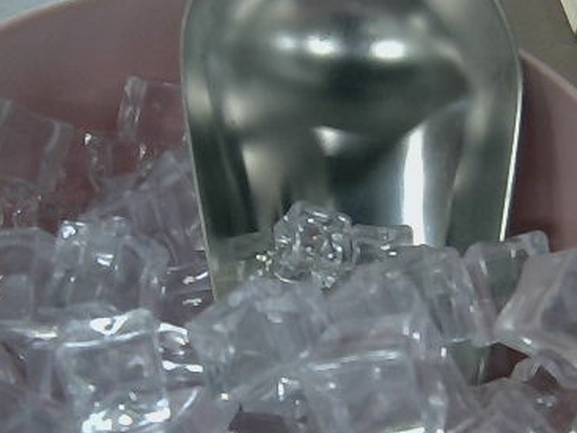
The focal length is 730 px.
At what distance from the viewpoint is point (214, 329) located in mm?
179

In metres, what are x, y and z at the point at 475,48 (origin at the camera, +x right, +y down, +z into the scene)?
(0.057, -0.051, 0.226)

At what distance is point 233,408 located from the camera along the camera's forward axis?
168 millimetres

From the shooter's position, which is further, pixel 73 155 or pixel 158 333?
pixel 73 155

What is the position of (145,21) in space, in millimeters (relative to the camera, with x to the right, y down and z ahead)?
(-46, -63, 246)

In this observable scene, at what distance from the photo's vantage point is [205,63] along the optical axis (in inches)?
8.71

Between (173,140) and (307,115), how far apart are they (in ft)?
0.160

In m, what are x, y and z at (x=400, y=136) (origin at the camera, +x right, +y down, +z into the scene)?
(0.035, -0.025, 0.232)

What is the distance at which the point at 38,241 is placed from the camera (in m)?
0.204

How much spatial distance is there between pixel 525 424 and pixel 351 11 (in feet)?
0.431

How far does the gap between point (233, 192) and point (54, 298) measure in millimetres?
59

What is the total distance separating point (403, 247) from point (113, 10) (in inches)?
4.72

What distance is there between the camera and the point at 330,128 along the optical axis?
0.232 metres

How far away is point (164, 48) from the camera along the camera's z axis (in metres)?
0.251

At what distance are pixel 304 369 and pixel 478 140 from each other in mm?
98

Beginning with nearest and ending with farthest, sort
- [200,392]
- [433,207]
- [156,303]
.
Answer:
1. [200,392]
2. [156,303]
3. [433,207]

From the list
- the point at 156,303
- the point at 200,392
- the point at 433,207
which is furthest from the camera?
the point at 433,207

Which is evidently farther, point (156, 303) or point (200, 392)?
point (156, 303)

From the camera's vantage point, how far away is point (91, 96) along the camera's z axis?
24.7 cm

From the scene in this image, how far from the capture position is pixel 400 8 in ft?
0.743

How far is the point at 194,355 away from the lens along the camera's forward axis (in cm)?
18.1

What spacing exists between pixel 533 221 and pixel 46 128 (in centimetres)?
15.5

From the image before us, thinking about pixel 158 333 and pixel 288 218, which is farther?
pixel 288 218
